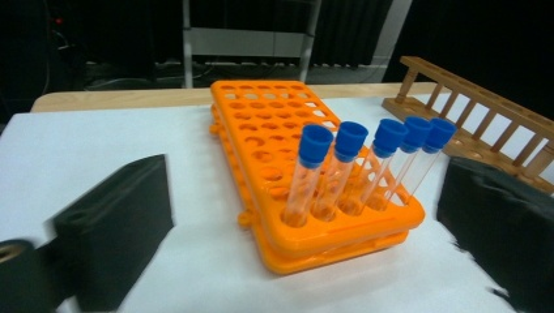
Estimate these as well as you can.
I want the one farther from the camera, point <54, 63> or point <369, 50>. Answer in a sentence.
Of point <54, 63> and point <369, 50>, the more remote from the camera is point <369, 50>.
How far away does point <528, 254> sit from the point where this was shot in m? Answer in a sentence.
The camera is separated from point <528, 254> by 0.06 metres.
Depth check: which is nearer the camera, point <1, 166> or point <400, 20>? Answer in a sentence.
Comparing how far point <1, 166> and point <400, 20> are from the camera, the nearer is point <1, 166>.
